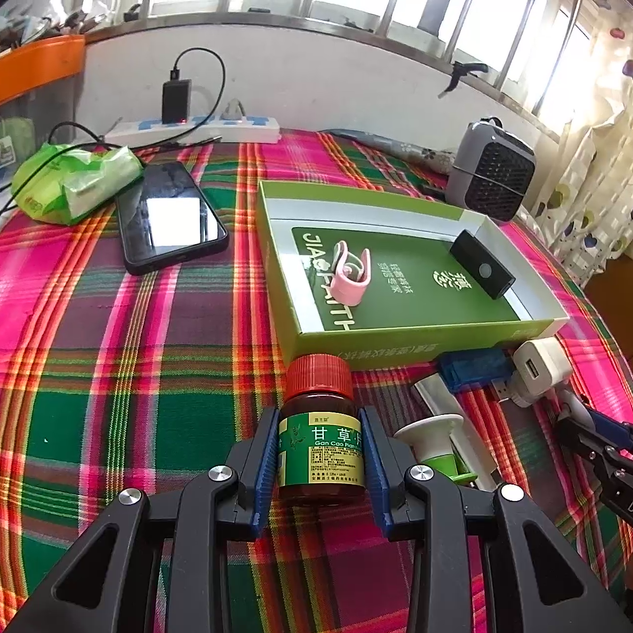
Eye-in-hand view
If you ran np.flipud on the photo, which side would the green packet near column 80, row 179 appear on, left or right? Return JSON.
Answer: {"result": "left"}
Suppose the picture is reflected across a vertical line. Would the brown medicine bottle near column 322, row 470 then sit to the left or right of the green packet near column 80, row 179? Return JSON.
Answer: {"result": "left"}
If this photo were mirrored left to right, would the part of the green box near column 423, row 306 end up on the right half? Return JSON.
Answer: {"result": "no"}
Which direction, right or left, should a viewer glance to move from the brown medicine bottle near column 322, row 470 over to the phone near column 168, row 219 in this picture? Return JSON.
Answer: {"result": "left"}
